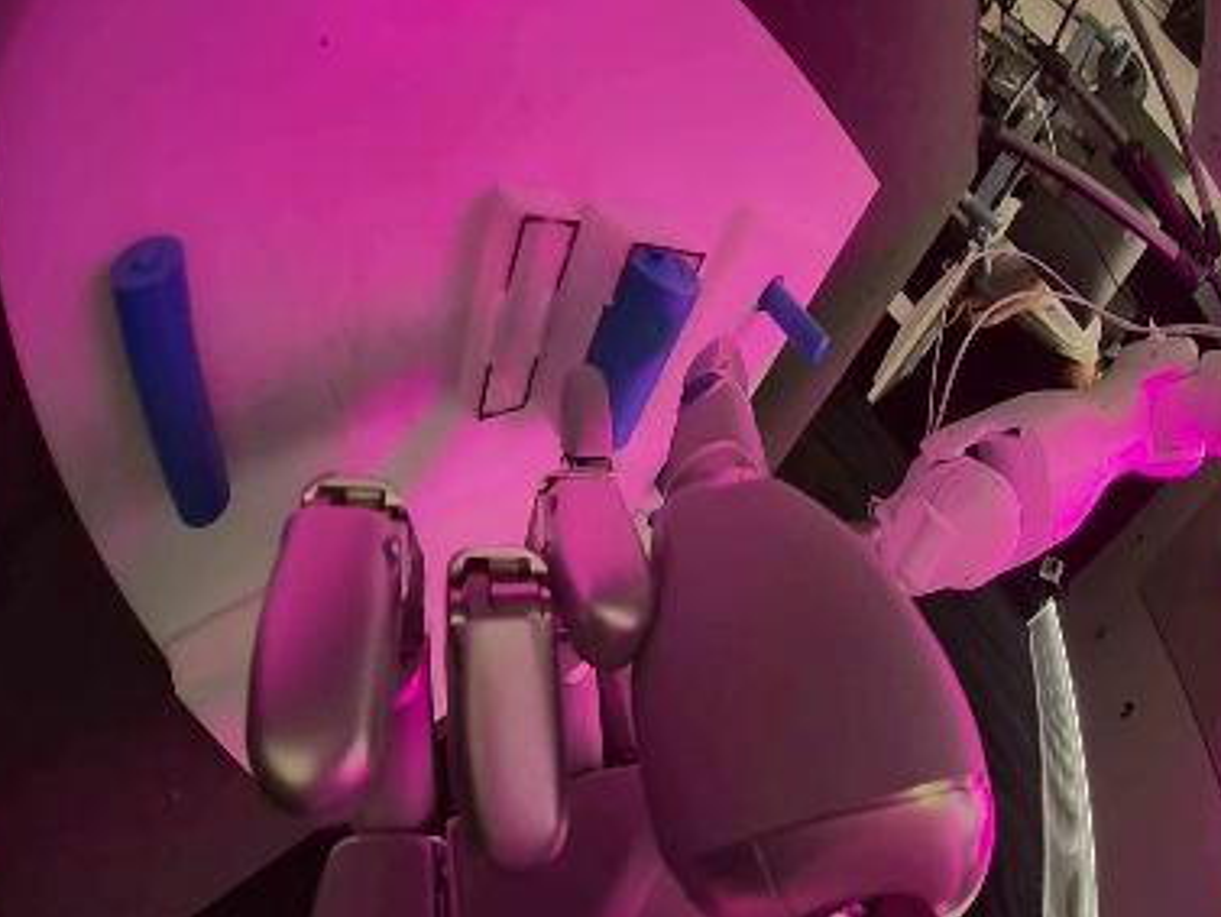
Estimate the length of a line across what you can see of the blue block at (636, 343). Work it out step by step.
Real span ≈ 2.5 cm
Edges: (597, 325), (668, 357)
Span in pixels = √((668 − 597)² + (357 − 325)²) = 78 px
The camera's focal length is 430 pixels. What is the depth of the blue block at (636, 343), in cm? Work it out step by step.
Distance from the camera = focal length × real span ÷ span in pixels = 430 × 2.5 ÷ 78 = 13.8 cm
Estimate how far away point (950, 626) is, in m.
1.685
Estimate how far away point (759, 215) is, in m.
0.185
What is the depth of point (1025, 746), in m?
1.602
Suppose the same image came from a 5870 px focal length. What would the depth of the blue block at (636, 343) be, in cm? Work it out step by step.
Distance from the camera = focal length × real span ÷ span in pixels = 5870 × 2.5 ÷ 78 = 188.1 cm
